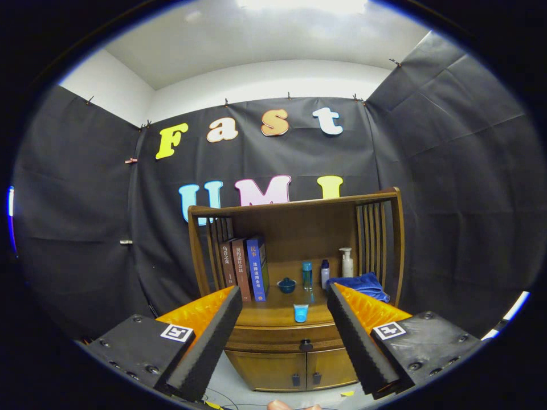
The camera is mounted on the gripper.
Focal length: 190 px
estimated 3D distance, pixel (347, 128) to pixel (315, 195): 67cm.
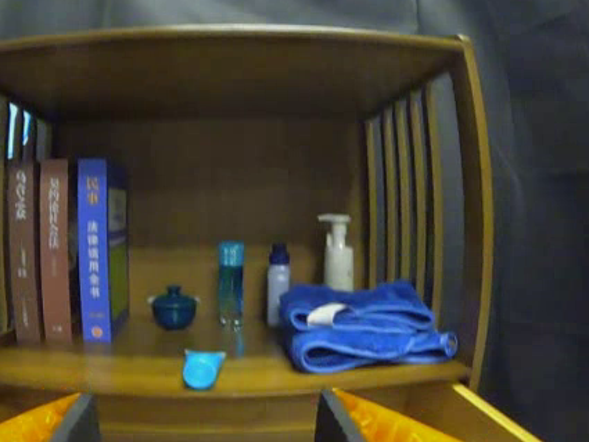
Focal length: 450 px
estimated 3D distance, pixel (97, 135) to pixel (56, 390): 49cm.
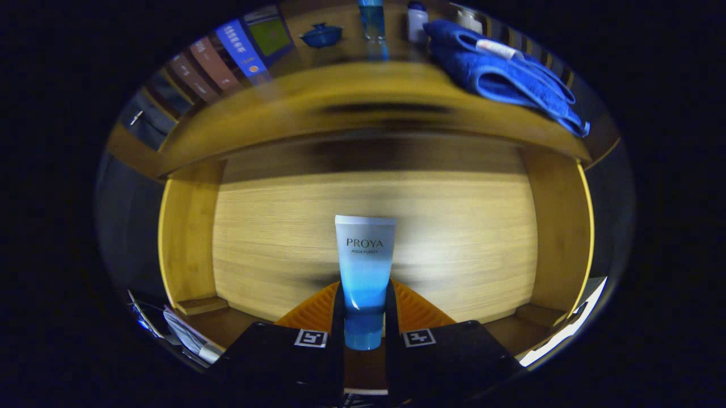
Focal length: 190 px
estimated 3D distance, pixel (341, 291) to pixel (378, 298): 3cm.
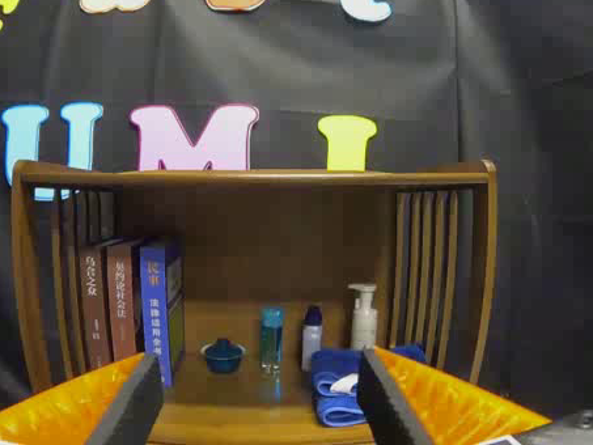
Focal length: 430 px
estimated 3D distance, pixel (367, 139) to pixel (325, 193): 44cm.
